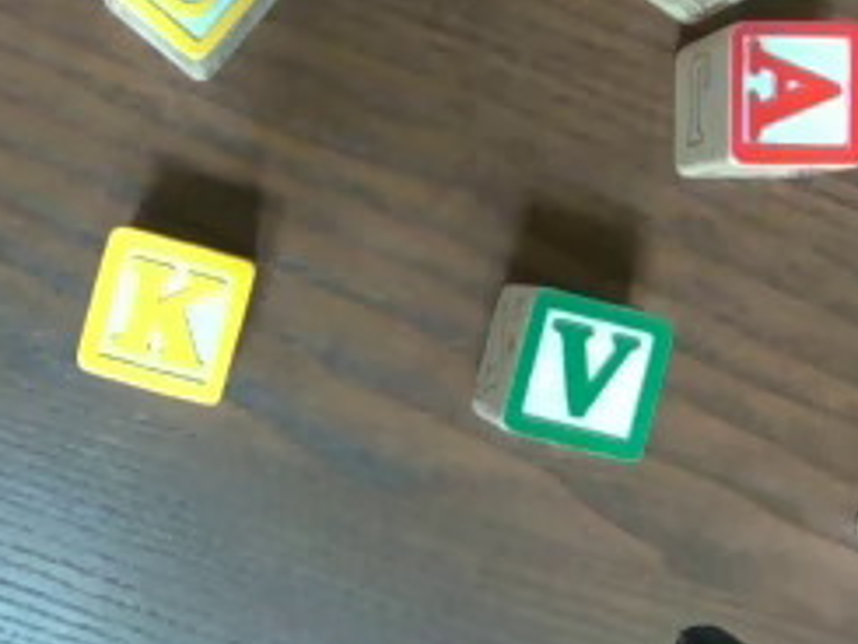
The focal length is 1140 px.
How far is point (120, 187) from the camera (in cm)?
25.6
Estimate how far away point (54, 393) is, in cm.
25.7
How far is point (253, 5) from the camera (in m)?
0.232
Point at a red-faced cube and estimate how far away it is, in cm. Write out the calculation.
Location: (779, 78)
Endpoints: (773, 22), (773, 176)
Apparent size = 176 - 22 = 154 px
Real size ≈ 3.1 cm
Depth = focal length × real size / apparent size = 1140 × 3.1 / 154 = 22.9 cm
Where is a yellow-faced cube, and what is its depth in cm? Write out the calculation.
Location: (169, 302)
Endpoints: (92, 295), (237, 336)
Apparent size = √((237 - 92)² + (336 - 295)²) = 151 px
Real size ≈ 3.0 cm
Depth = focal length × real size / apparent size = 1140 × 3.0 / 151 = 22.6 cm
